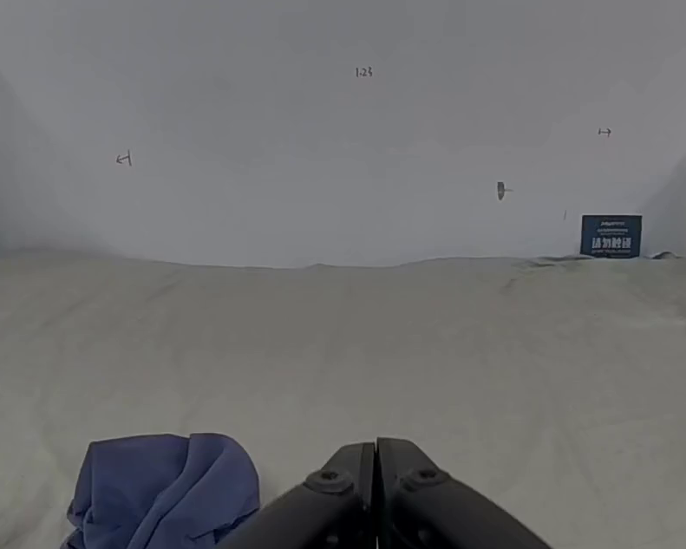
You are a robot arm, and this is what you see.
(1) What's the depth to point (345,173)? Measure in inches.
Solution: 46.3
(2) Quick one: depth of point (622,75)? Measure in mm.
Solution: 1032
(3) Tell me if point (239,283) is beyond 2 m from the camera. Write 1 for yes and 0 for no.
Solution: 0
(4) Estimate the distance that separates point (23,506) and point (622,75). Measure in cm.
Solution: 139.5
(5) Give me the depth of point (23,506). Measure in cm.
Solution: 38.1
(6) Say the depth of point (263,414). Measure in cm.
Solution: 56.2
